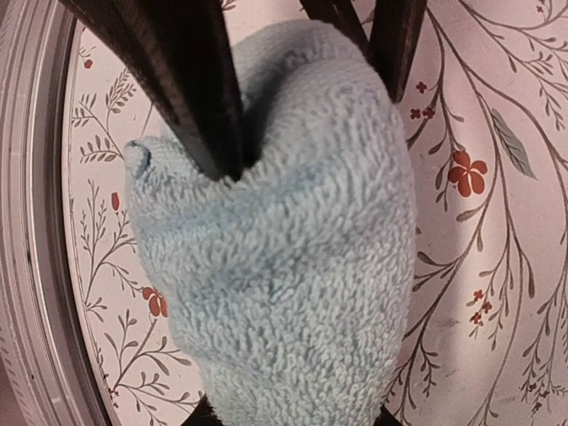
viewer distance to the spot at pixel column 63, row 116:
0.165 meters.
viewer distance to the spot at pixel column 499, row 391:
0.084 meters.
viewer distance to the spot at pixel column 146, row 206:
0.057 meters.
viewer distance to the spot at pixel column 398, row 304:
0.051 meters.
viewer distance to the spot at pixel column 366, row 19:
0.097 meters.
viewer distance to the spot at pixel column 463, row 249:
0.090 meters.
